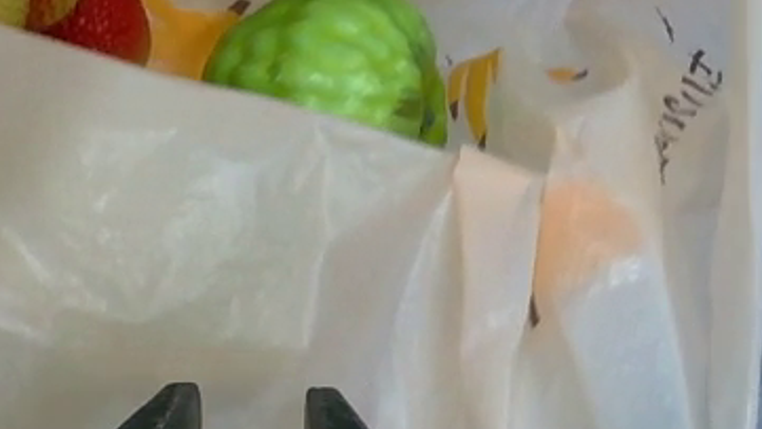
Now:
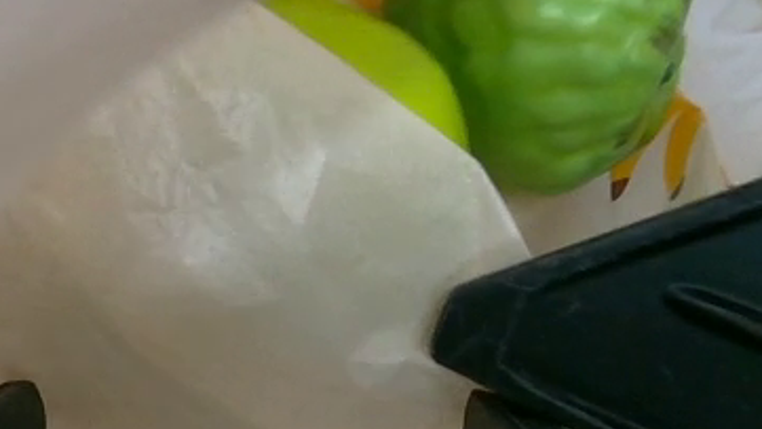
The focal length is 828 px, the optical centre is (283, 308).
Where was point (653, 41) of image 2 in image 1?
[397, 112]
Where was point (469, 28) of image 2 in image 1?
hidden
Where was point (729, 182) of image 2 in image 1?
[492, 219]
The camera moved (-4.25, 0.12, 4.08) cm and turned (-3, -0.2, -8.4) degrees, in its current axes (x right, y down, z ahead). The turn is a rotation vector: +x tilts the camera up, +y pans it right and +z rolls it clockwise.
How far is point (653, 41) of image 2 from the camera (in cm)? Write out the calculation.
In image 1: (397, 112)
Lens distortion: small
Without the rotation = (397, 112) rotated by (3, 0.2, 8.4) degrees = (432, 85)
Shift in x = 432 - 653 = -221 px
Pixels from centre = 432 - 283 = 149 px
Depth = (focal length × move right - pixels from centre × move ahead) / shift = (828 × (-4.25) - 149 × 4.08) / (-221) = (-3519 - 607.92) / (-221) = -4126.92 / (-221) = 18.7 cm
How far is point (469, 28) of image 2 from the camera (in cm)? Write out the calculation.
In image 1: hidden, so can't triangulate
Depth by eye ≈ 18.5 cm
